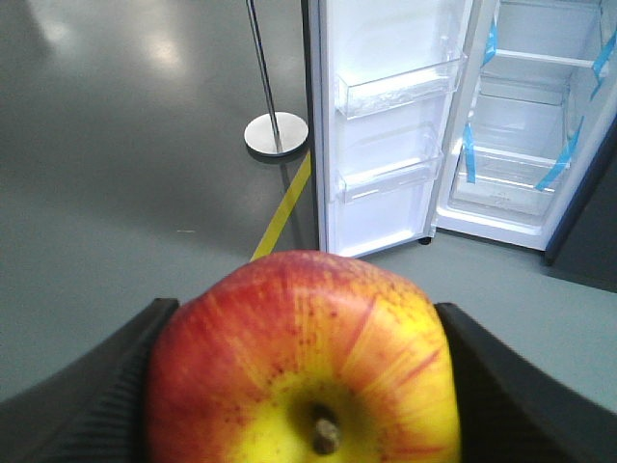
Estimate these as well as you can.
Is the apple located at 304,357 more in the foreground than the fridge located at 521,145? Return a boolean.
True

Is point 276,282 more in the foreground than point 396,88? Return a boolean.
True

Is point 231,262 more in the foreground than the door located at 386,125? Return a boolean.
False

